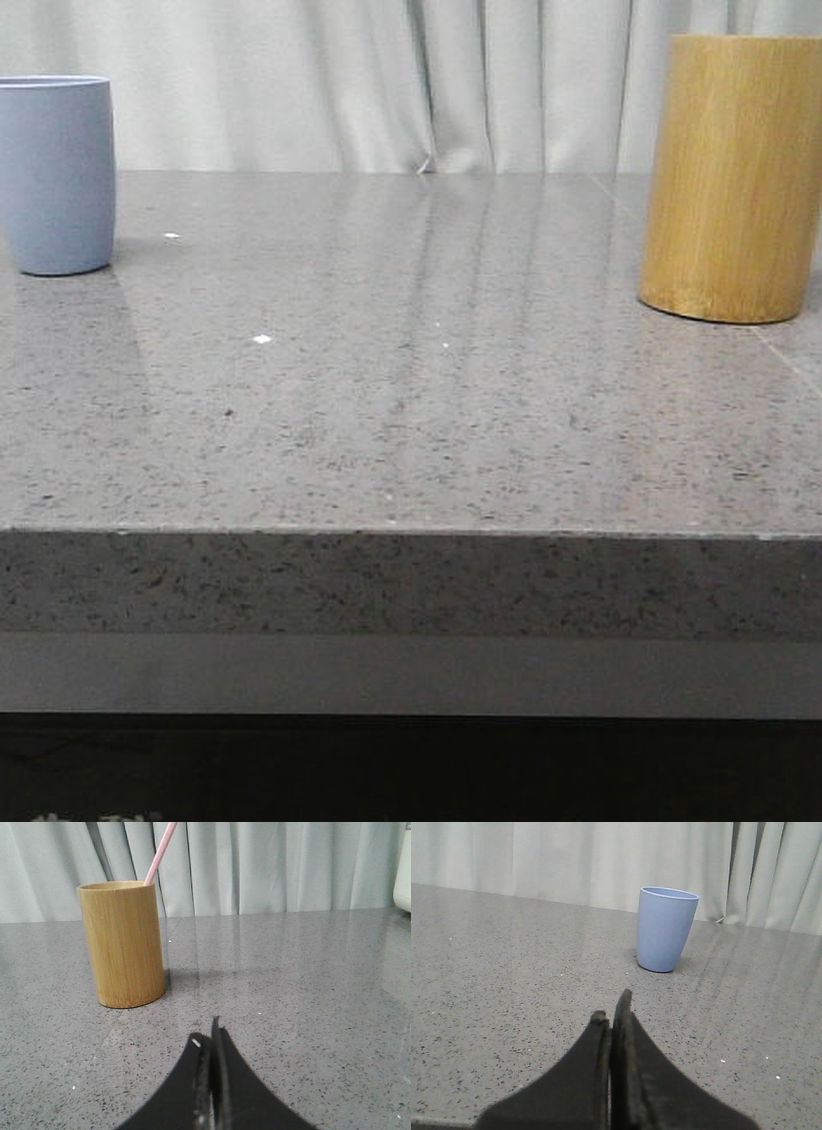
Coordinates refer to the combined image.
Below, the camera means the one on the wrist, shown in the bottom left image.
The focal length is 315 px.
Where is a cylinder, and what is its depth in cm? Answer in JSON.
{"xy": [123, 942], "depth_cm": 32.7}
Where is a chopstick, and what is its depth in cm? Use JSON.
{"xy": [161, 853], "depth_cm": 32.9}
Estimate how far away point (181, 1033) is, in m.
0.300
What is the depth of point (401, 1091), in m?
0.219
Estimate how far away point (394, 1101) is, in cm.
21.1
